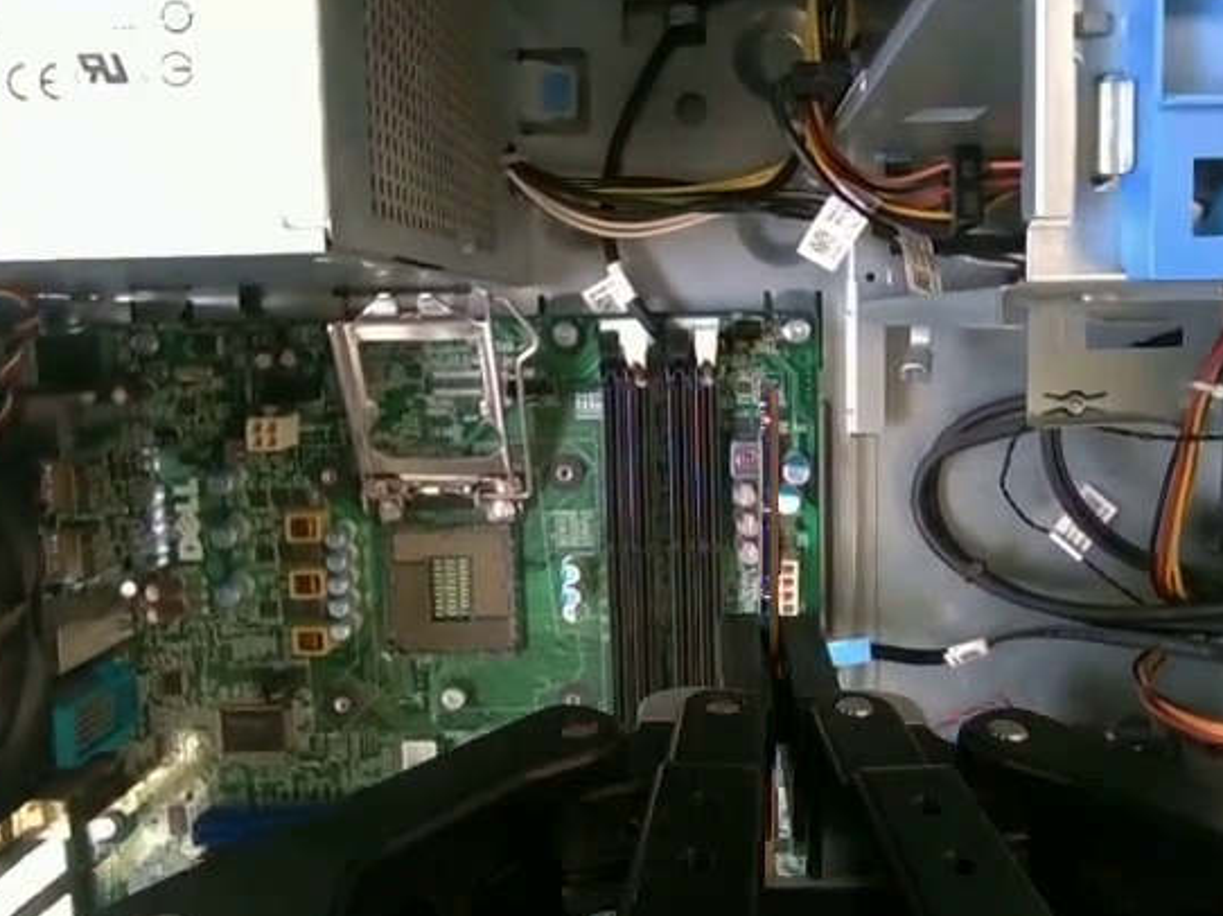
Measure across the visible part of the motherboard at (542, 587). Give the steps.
True size ≈ 22.2 cm
Endpoints: (134, 612), (821, 571)
Size in the image = √((821 − 134)² + (612 − 571)²) = 688 px
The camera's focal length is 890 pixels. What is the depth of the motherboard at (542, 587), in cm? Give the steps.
Distance = focal length × true size ÷ size in the image = 890 × 22.2 ÷ 688 = 28.7 cm
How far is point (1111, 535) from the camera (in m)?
0.261
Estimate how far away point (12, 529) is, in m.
0.226
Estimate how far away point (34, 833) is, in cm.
26.7
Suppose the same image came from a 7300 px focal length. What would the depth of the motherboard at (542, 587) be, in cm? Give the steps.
Distance = focal length × true size ÷ size in the image = 7300 × 22.2 ÷ 688 = 235.6 cm
